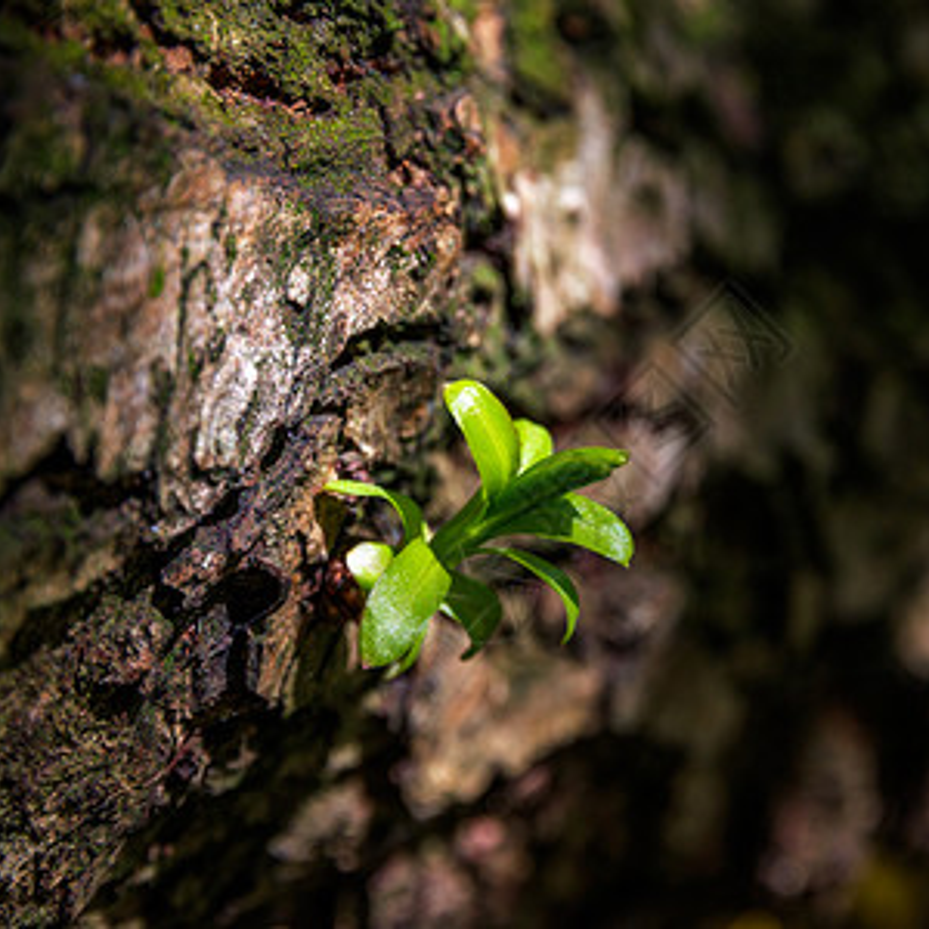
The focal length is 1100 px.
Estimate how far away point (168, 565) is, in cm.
14.8
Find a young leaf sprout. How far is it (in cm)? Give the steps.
Position in the image: (475, 527)
Edge pixels: (363, 633), (620, 450)
Apparent size = sqrt((620 - 363)^2 + (633 - 450)^2) = 315 px
Physical size: about 4.6 cm
Depth = focal length * physical size / apparent size = 1100 * 4.6 / 315 = 16.1 cm
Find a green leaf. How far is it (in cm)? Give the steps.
Position in the image: (577, 527)
Edge pixels: (509, 521), (630, 537)
Apparent size = sqrt((630 - 509)^2 + (537 - 521)^2) = 122 px
Physical size: about 1.8 cm
Depth = focal length * physical size / apparent size = 1100 * 1.8 / 122 = 16.2 cm
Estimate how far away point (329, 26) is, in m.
0.167
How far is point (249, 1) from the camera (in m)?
0.158
